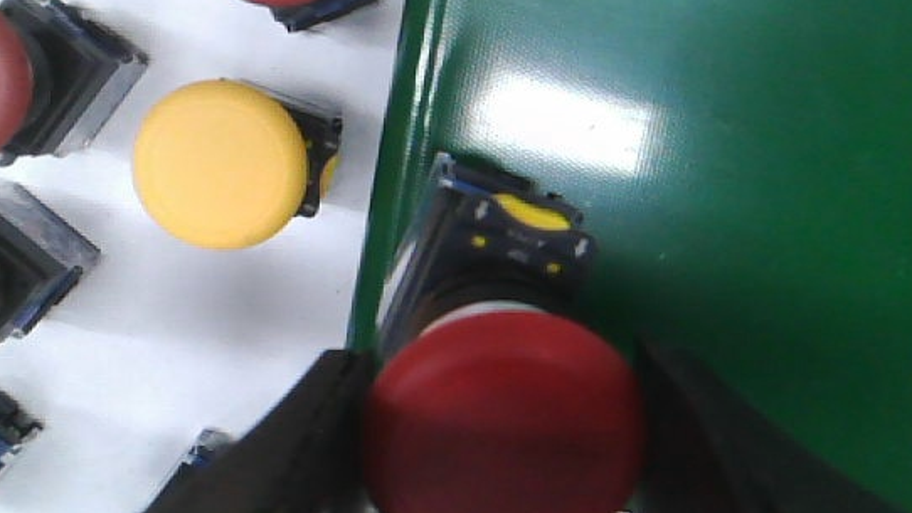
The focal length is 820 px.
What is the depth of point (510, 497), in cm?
11.1
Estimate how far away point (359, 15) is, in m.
0.254
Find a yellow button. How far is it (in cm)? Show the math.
Pixel: (219, 150)
Edges: (135, 164), (307, 164)
Size in pixels = 307 - 135 = 172 px
Physical size: about 3.8 cm
Distance from the camera = focal length * physical size / size in pixels = 820 * 3.8 / 172 = 18.1 cm
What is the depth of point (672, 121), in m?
0.196
